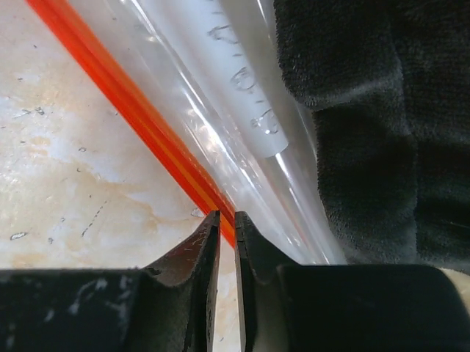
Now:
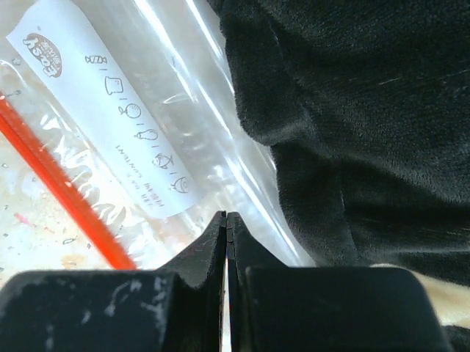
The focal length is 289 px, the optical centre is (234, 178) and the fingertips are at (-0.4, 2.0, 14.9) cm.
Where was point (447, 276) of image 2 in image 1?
out of view
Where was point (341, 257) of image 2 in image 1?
[396, 262]
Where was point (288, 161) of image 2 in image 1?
[341, 134]
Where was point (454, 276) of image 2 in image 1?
out of view
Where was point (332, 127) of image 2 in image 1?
[442, 94]
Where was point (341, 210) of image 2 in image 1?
[411, 207]
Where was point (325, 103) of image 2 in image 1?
[452, 52]
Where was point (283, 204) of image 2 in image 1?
[326, 191]
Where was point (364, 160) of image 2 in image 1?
[469, 145]
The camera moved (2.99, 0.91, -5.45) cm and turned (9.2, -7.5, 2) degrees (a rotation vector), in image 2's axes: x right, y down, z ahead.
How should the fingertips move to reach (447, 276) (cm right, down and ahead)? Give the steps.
Same point in image 1: out of view, so can't triangulate
Depth by eye ≈ 13.4 cm
Right of the camera = (x - centre x) * depth / focal length = (447 - 234) * 13.4 / 289 = 9.9 cm
Down from the camera = (y - centre y) * depth / focal length = (276 - 178) * 13.4 / 289 = 4.5 cm
Offset = (right, down, depth) - fingertips = (9.9, 4.5, 13.4) - (-0.4, 2.0, 14.9) = (10.3, 2.5, -1.5) cm
Would the fingertips close on that exact spot? no
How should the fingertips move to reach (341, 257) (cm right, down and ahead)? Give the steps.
Same point in image 1: (396, 262)
Lens distortion: small
Corrected for the turn = (396, 262) rotated by (-9.2, 7.5, -2) degrees = (468, 319)
Disparity in x = 468 - 341 = 127 px
Pixels from centre = 468 - 234 = 234 px
Depth = (focal length * move right - pixels from centre * move ahead) / disparity = (289 * 2.99 - 234 * (-5.45)) / 127 = (864.11 - (-1275.3)) / 127 = 2139.41 / 127 = 16.8 cm
Right of the camera = (x - centre x) * depth / focal length = (341 - 234) * 16.8 / 289 = 6.2 cm
Down from the camera = (y - centre y) * depth / focal length = (257 - 178) * 16.8 / 289 = 4.6 cm
Offset = (right, down, depth) - fingertips = (6.2, 4.6, 16.8) - (-0.4, 2.0, 14.9) = (6.6, 2.6, 1.9) cm
Would the fingertips close on that exact spot? no
